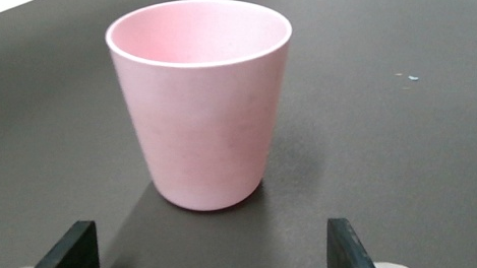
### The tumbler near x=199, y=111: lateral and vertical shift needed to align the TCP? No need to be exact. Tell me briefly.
Shift 0 inches left and 2 inches up.

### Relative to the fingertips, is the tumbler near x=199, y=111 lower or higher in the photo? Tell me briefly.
In the photo, the tumbler near x=199, y=111 appears higher than the fingertips.

